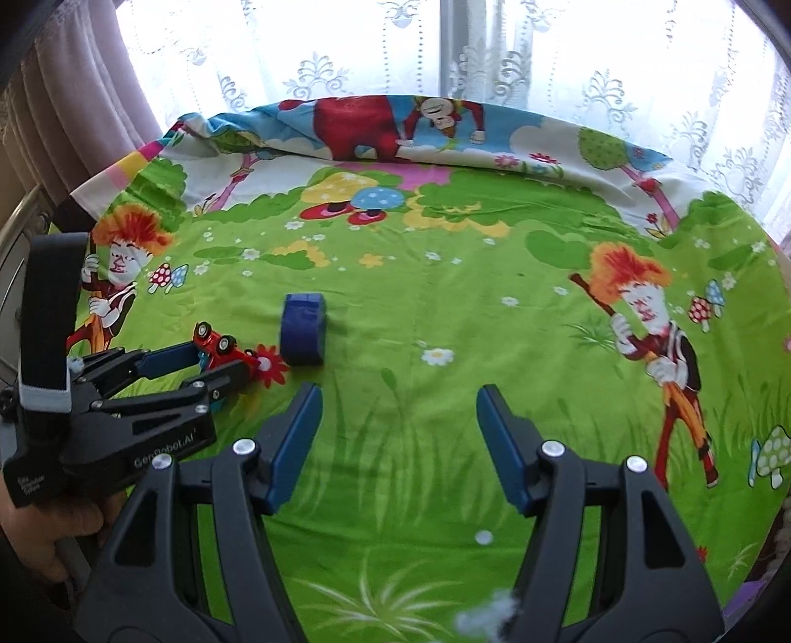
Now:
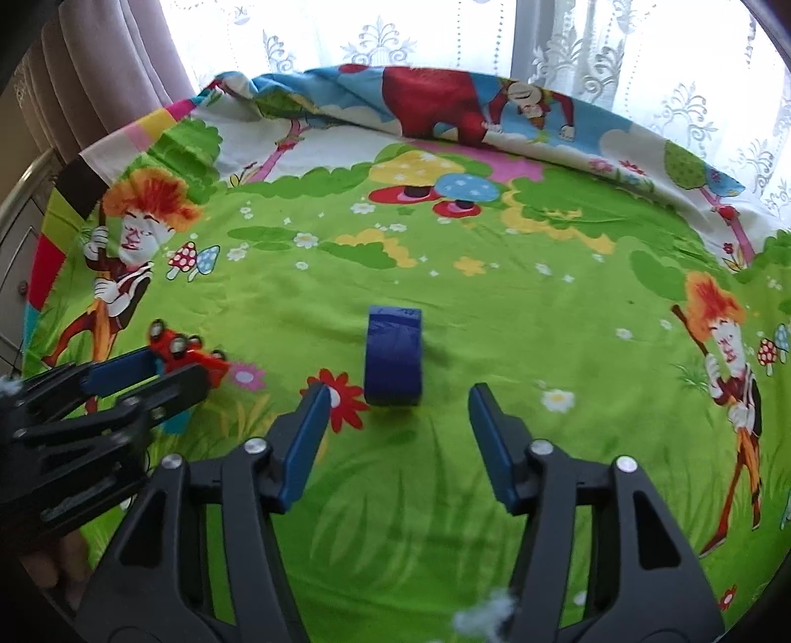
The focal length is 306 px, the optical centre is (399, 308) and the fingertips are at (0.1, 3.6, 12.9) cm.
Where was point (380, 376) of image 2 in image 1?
[290, 344]
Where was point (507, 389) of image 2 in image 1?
[393, 349]
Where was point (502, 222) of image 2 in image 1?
[403, 223]
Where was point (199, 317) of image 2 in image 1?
[174, 319]
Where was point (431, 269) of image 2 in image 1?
[340, 266]
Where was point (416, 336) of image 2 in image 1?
[315, 313]
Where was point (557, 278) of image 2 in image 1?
[446, 262]
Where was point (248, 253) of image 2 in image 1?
[209, 268]
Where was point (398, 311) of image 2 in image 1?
[304, 297]
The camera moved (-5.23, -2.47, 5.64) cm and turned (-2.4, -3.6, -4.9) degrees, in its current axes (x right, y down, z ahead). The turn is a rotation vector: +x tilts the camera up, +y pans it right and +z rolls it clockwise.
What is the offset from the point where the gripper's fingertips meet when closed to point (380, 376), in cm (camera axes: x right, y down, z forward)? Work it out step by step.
Same point in image 1: (290, 344)
Lens distortion: too large to triangulate
Estimated depth ≈ 14.1 cm
Right of the camera = (x − centre x) × depth / focal length = (380 − 399) × 14.1 / 306 = -0.9 cm
Down from the camera = (y − centre y) × depth / focal length = (376 − 308) × 14.1 / 306 = 3.1 cm
Offset = (right, down, depth) − fingertips = (-0.9, 3.1, 14.1) − (0.1, 3.6, 12.9) = (-1.0, -0.5, 1.2) cm
Would the fingertips close on that exact spot? maybe
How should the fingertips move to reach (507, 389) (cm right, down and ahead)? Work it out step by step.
Same point in image 1: (393, 349)
Lens distortion: too large to triangulate
Estimated depth ≈ 15.6 cm
Right of the camera ≈ 5.9 cm
Down from the camera ≈ 4.4 cm
Offset = (right, down, depth) − fingertips = (5.9, 4.4, 15.6) − (0.1, 3.6, 12.9) = (5.8, 0.8, 2.7) cm
Would the fingertips close on that exact spot? no
